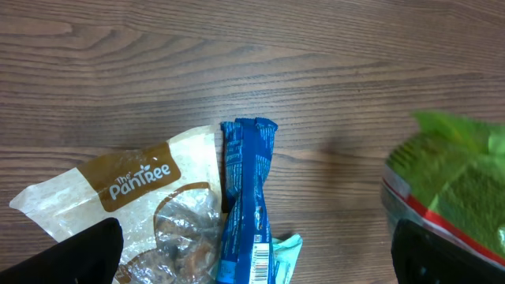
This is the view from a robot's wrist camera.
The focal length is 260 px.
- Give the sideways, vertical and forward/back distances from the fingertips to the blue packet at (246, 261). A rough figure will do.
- To touch the blue packet at (246, 261), the robot must shift its gripper 0 in to the left, 4 in down and 3 in forward.
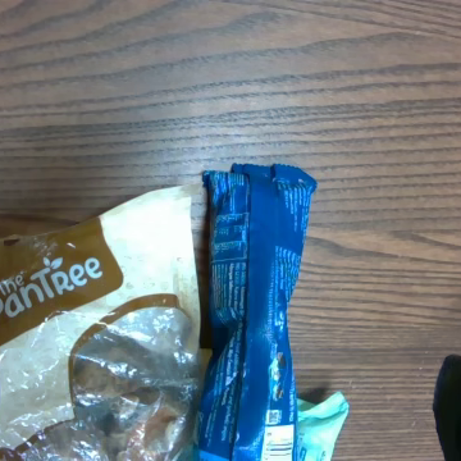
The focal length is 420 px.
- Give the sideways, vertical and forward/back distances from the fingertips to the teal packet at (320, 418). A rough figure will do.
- To touch the teal packet at (320, 418), the robot must shift its gripper 2 in to the right, 5 in down and 4 in forward.
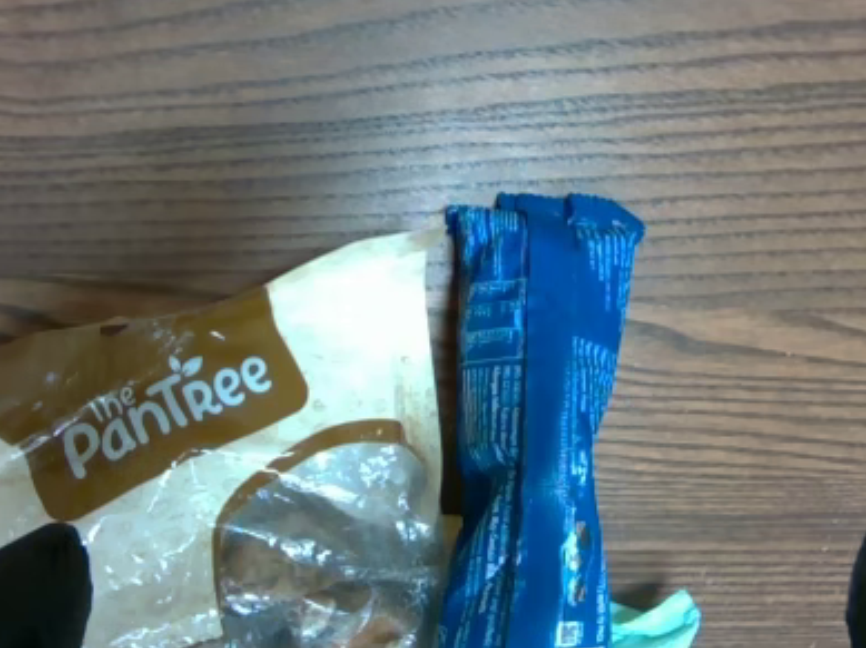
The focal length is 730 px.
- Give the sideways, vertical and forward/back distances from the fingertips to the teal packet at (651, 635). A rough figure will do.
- To touch the teal packet at (651, 635), the robot must shift its gripper 2 in to the right, 5 in down and 4 in forward.
